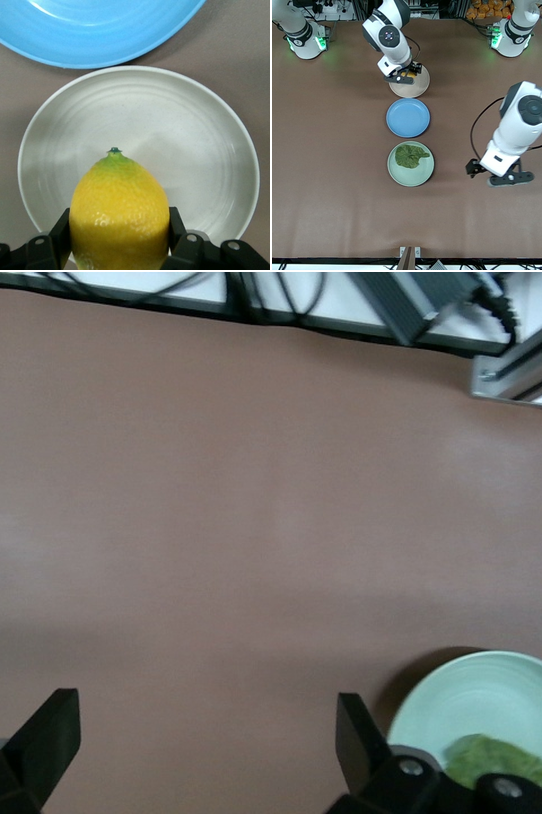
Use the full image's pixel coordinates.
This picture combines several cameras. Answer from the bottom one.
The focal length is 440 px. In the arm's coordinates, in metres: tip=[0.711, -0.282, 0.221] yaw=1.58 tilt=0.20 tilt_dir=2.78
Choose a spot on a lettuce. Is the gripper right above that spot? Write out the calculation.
Lettuce: pixel (498, 760)
Spot straight below the gripper: (207, 643)
Gap right in the image ≈ 0.255 m
Gap up in the image ≈ -0.107 m
Image right, in the arm's axes = (cos(yaw), sin(yaw)) = (cos(1.58), sin(1.58)) = (-0.009, 1.000)
Image up, in the arm's axes = (-sin(yaw), cos(yaw)) = (-1.000, -0.009)
Move = gap right × image right + gap up × image up = 0.255 × (-0.009, 1.000) + (-0.107) × (-1.000, -0.009) = (0.105, 0.256) m
Target = tip + move = (0.711, -0.282) + (0.105, 0.256) = (0.816, -0.026) m
Length of the move = √(0.105² + 0.256²) = 0.277 m
Lined up (within 0.02 m)? 0.277 ≥ 0.02, so no
